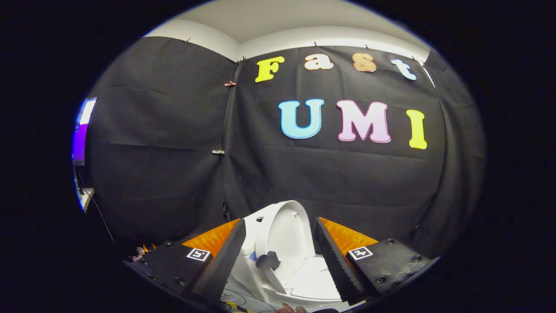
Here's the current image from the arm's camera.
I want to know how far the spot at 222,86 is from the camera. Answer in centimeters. Close to 113.1 cm.
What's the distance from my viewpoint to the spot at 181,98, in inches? About 30.2 in.
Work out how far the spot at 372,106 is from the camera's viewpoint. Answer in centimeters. The depth is 73.6 cm.
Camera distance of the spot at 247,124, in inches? About 42.6 in from the camera.
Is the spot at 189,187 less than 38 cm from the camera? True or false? false
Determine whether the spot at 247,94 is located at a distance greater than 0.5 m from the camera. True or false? true
